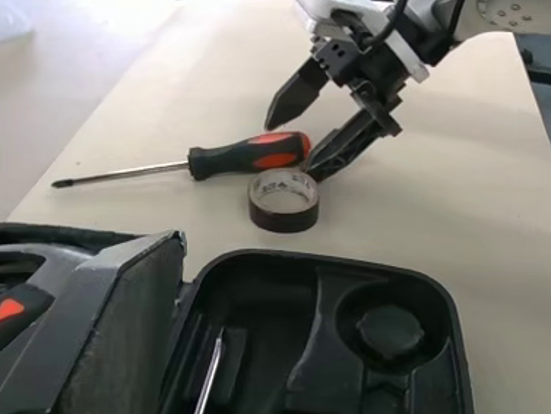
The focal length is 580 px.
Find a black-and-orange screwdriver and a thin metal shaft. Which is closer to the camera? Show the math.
Black-and-orange screwdriver: pixel (282, 149), depth ≈ 43.1 cm
Thin metal shaft: pixel (218, 344), depth ≈ 28.3 cm
Comparison: 28.3 < 43.1
Closer to the camera: thin metal shaft
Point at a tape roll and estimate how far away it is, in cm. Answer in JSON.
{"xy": [282, 193], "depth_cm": 40.3}
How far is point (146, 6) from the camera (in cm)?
69.8
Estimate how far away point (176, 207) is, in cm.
40.2
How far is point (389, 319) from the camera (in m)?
0.30
